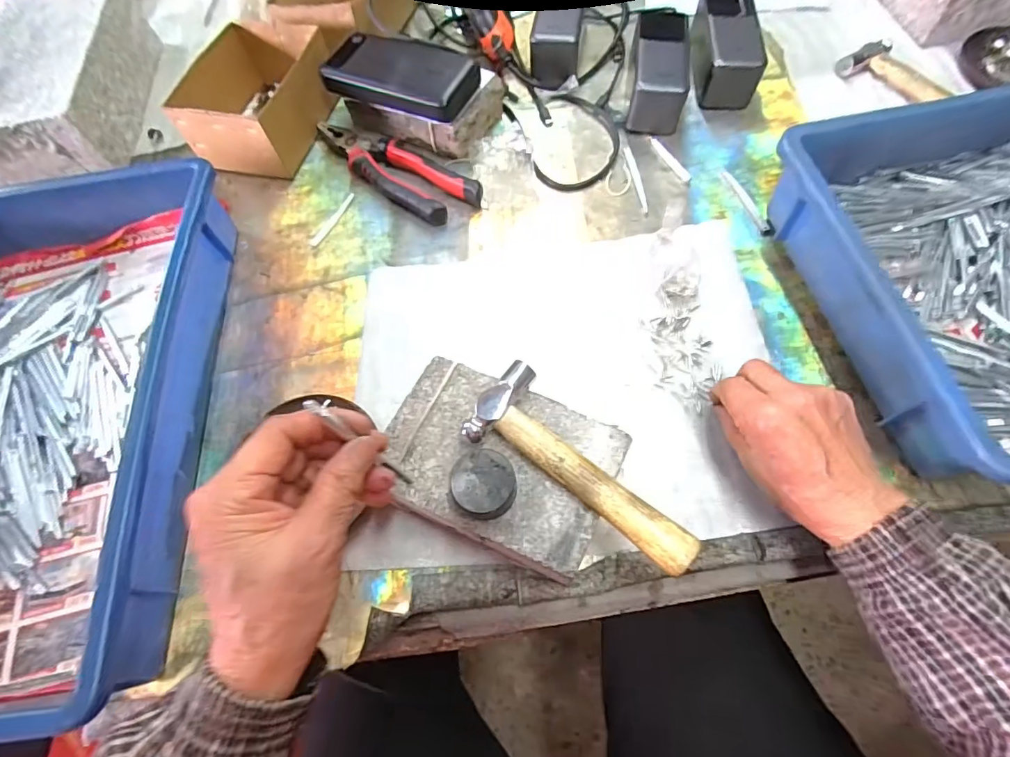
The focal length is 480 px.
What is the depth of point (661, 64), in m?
0.48
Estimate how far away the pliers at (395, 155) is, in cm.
49.3
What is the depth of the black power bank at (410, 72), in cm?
48.6
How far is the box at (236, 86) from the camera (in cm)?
51.5
